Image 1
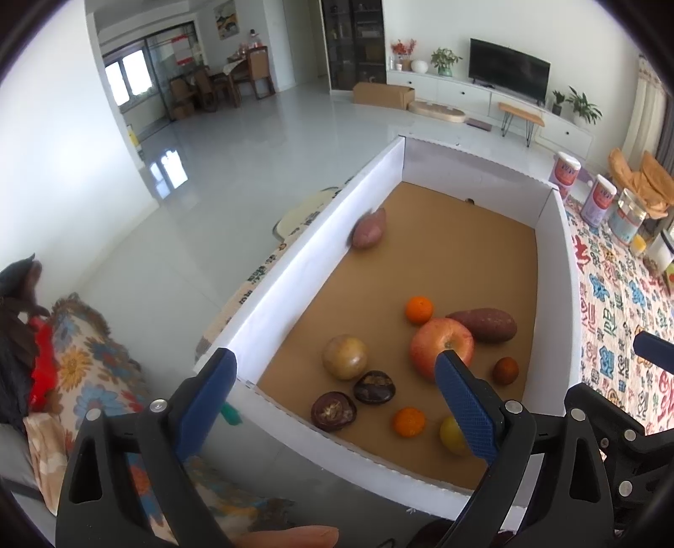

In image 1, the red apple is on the right.
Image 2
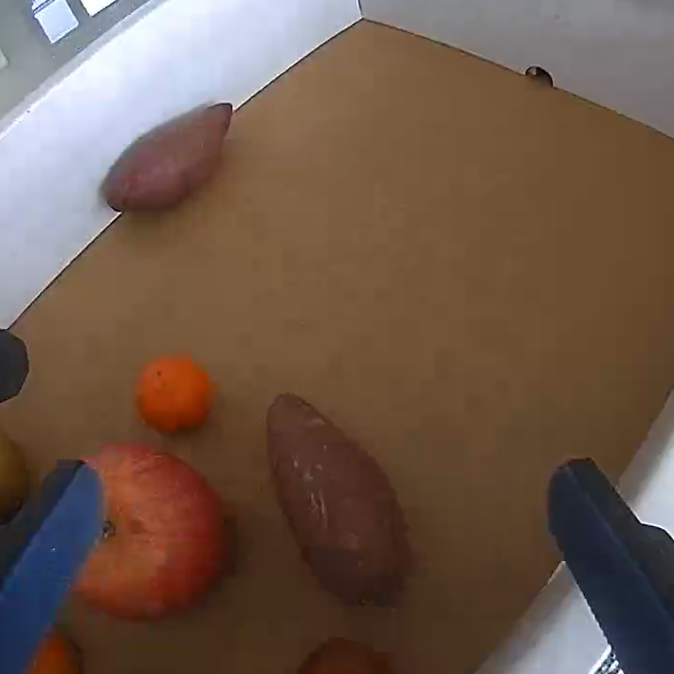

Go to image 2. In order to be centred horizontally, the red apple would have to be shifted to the right.
